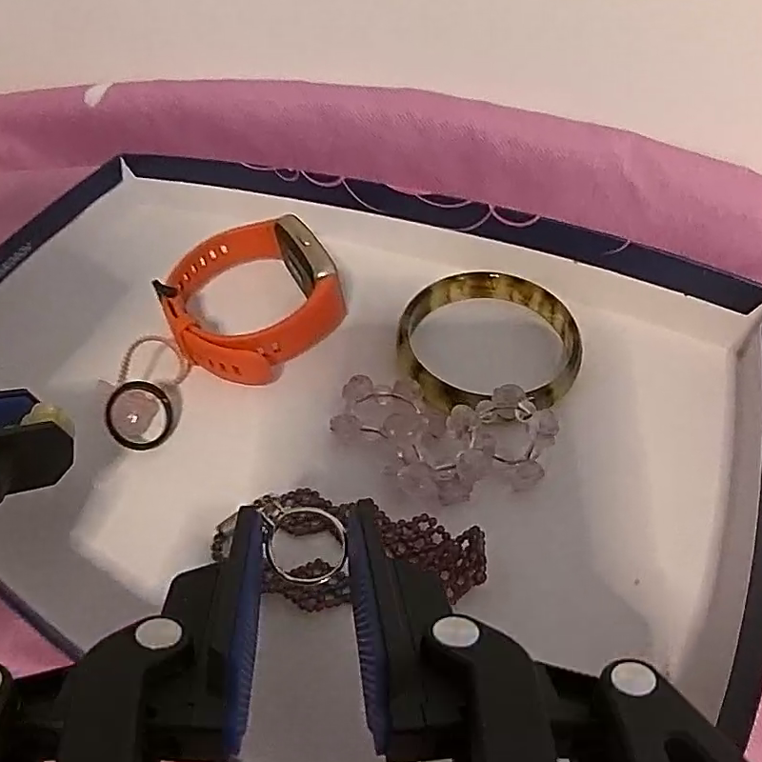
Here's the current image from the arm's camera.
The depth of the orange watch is 7.1 inches.
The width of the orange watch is 2.3 inches.
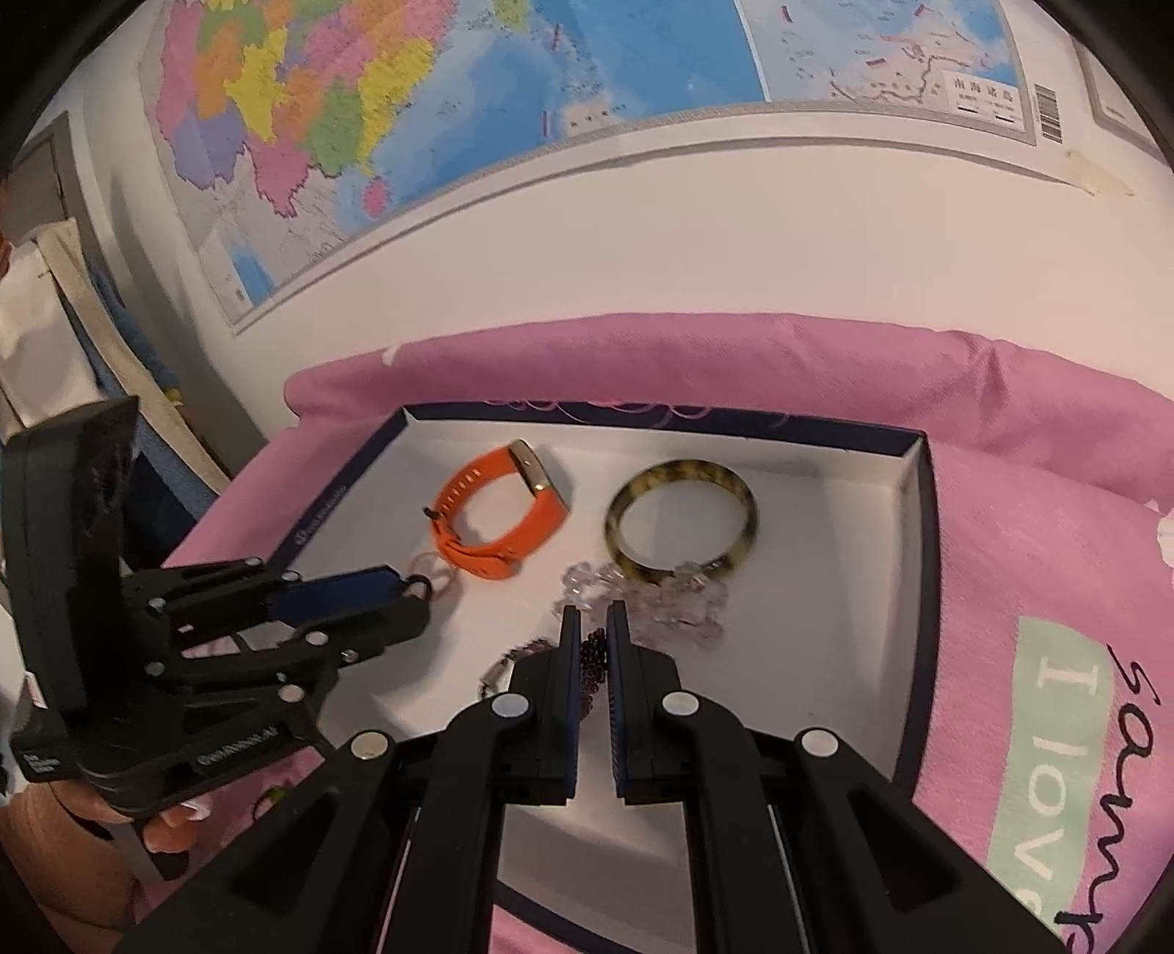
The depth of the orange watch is 7.0 inches.
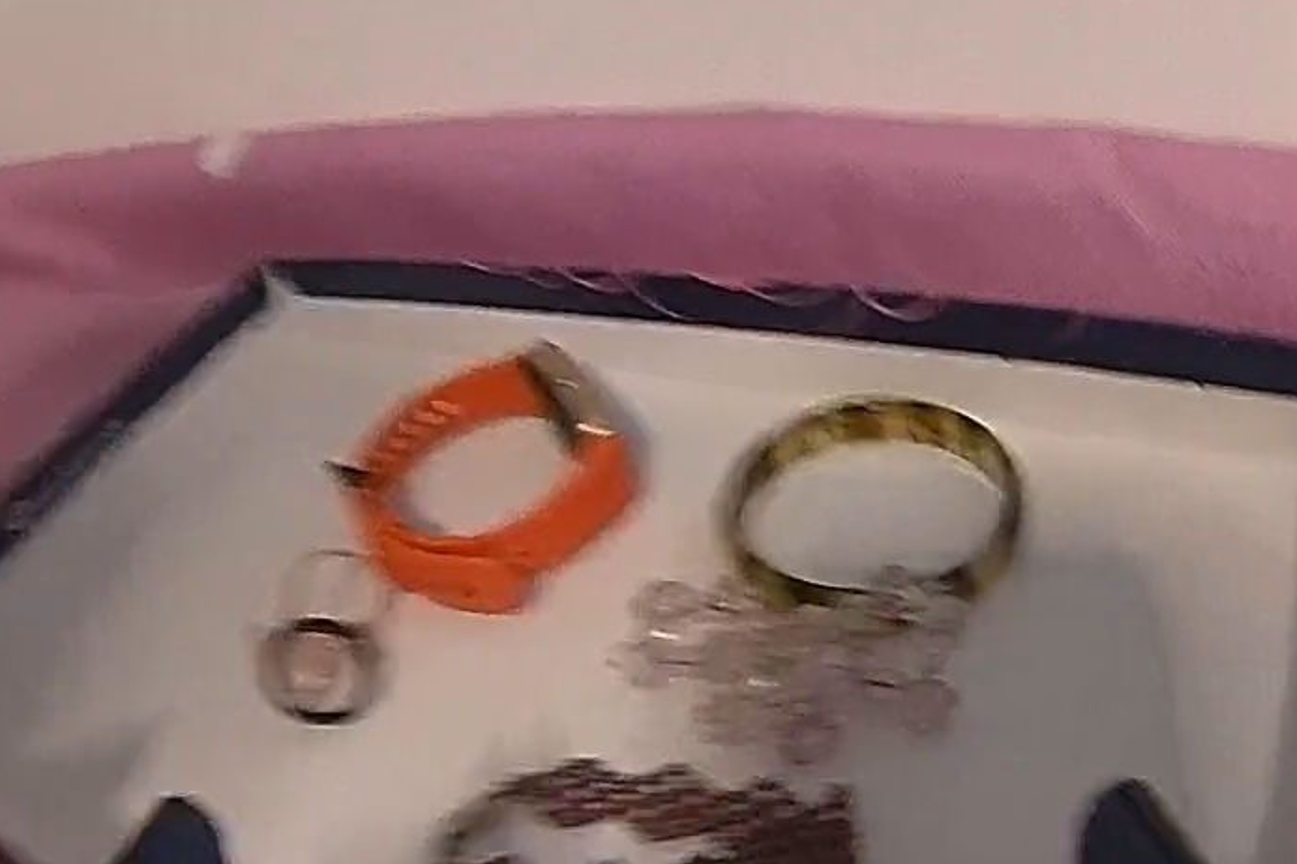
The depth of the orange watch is 8.9 inches.
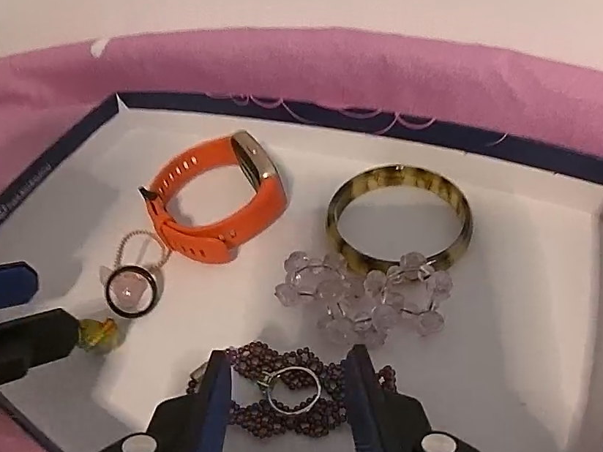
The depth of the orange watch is 7.0 inches.
